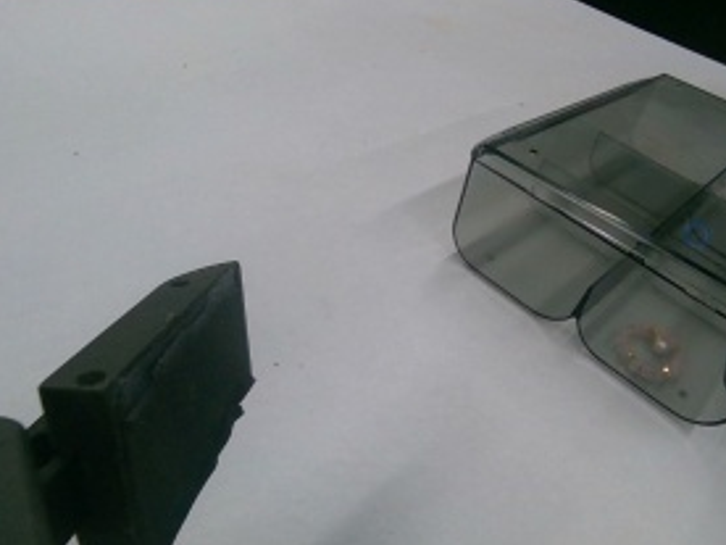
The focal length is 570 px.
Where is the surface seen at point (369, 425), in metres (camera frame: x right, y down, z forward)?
(0.002, 0.045, 0.167)

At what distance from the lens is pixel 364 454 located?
0.160 metres

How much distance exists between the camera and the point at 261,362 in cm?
18.0

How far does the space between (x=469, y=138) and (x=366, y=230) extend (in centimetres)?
11.3

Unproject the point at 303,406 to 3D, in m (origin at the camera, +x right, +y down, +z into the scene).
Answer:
(-0.017, 0.039, 0.169)

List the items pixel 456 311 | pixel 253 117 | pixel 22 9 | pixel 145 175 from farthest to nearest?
pixel 22 9 > pixel 253 117 > pixel 145 175 > pixel 456 311

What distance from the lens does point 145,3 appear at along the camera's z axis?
380 millimetres

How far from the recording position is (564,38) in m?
0.506

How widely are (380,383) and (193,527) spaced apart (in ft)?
0.218

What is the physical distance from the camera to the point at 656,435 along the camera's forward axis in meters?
0.178

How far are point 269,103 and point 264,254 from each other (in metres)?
0.122

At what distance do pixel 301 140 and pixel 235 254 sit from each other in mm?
91

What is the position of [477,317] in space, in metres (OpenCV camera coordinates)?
(0.043, 0.017, 0.208)

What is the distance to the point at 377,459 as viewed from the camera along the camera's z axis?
0.523 feet

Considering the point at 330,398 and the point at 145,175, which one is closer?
the point at 330,398

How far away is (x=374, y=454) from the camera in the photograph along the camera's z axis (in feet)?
0.526

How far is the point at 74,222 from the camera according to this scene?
0.215 metres

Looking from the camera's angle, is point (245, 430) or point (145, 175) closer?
point (245, 430)

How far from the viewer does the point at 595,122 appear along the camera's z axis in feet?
0.869

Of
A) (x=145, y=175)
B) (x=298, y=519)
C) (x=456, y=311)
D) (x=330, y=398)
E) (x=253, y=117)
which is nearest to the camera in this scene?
(x=298, y=519)

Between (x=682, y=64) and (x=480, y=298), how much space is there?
45.1 cm

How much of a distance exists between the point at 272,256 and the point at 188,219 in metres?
0.037

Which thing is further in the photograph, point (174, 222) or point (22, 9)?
point (22, 9)
